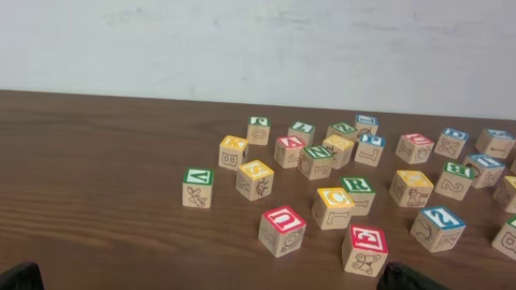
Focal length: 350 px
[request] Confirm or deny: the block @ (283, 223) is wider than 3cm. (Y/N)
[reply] Y
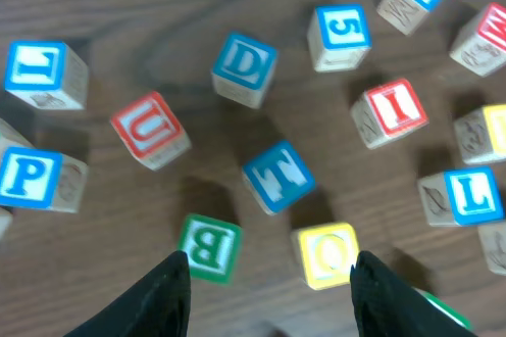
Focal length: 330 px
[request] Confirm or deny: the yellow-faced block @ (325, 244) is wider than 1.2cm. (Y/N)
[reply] Y
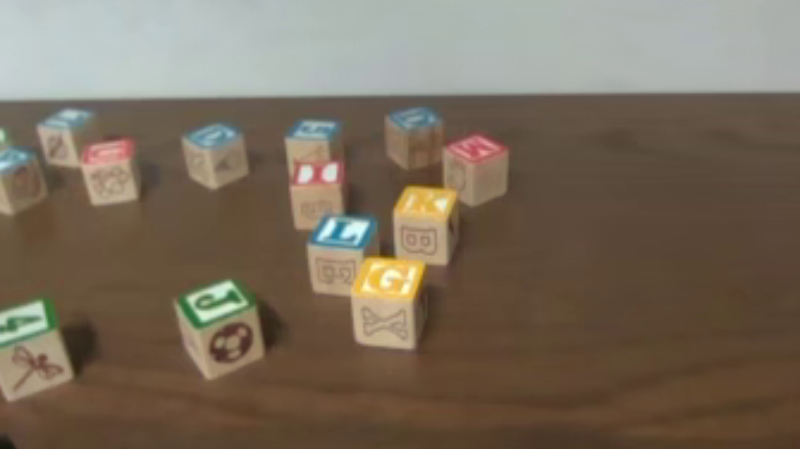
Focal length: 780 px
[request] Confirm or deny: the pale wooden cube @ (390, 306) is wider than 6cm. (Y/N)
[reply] N
